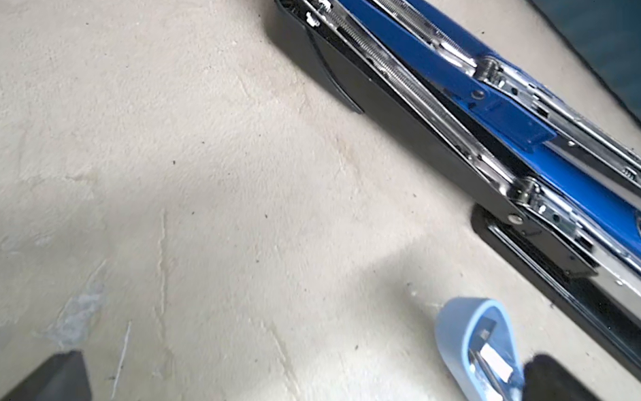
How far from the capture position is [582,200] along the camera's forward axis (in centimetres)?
24.4

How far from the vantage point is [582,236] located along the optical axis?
0.705ft

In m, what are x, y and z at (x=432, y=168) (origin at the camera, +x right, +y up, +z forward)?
(0.054, 0.016, 0.228)

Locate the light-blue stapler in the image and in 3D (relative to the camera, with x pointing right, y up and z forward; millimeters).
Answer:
[478,340], at (59, -48, 186)

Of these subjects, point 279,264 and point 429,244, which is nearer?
point 279,264

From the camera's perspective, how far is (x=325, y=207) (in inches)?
8.09

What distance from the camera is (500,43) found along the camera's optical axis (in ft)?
0.85

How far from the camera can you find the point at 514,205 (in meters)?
0.21

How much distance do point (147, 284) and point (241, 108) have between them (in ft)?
0.25

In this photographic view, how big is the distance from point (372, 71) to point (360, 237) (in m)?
0.07

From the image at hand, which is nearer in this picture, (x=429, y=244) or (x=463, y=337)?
(x=463, y=337)

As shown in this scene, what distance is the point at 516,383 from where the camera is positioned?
0.20 meters

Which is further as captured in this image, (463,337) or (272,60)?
(272,60)

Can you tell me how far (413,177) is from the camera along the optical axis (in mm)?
223

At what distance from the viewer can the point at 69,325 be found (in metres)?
0.17

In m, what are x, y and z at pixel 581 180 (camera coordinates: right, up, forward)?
(0.133, 0.011, 0.242)

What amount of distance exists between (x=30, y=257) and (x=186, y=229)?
54mm

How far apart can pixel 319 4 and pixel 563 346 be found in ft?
0.62
